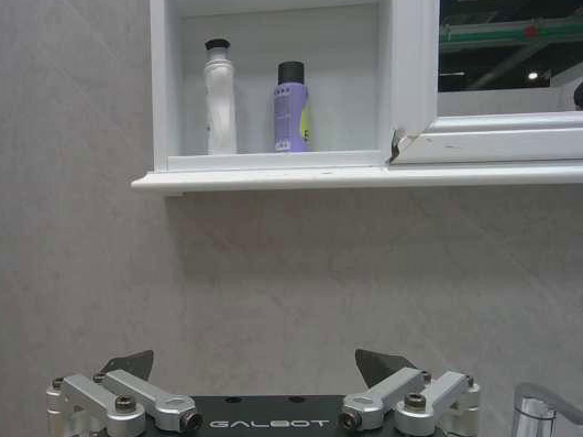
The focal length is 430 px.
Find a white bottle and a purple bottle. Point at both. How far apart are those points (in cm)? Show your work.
White bottle: pixel (221, 97), depth ≈ 54.3 cm
Purple bottle: pixel (290, 106), depth ≈ 54.7 cm
Offset across the image ≈ 8.8 cm
Depth offset = 54.7 − 54.3 = 0.4 cm
Total distance = √(offset across the image² + depth offset²) = √(8.8² + 0.4²) = 8.8 cm
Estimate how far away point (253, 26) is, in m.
0.59
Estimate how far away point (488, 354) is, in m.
0.59
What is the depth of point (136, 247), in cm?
65.0
